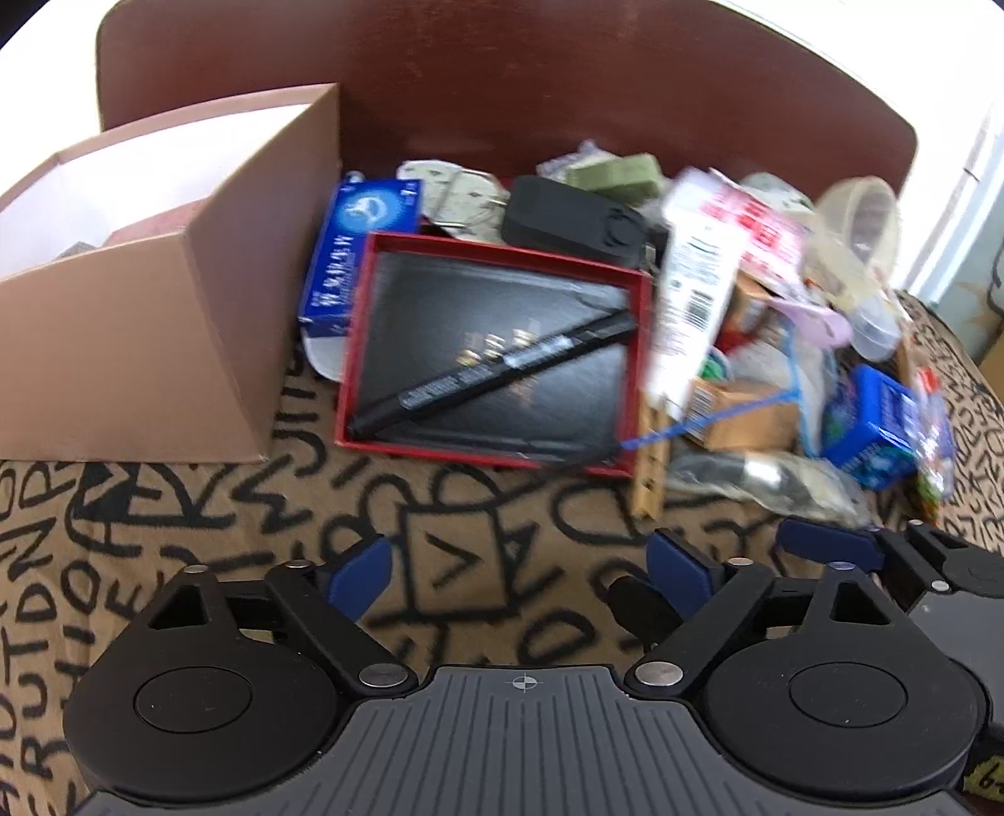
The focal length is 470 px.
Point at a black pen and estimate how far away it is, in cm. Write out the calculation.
Pixel: (496, 371)
Edges: (348, 430), (634, 320)
Span in the image = √((634 - 348)² + (430 - 320)²) = 306 px
Physical span ≈ 14.6 cm
Distance from the camera = focal length · physical span / span in the image = 470 · 14.6 / 306 = 22.4 cm
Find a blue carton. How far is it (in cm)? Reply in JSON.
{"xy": [873, 434], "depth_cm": 21.5}
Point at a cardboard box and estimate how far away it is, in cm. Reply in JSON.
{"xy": [157, 327], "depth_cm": 12.5}
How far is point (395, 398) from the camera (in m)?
0.202
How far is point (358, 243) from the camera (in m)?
0.234
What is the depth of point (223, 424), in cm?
16.9
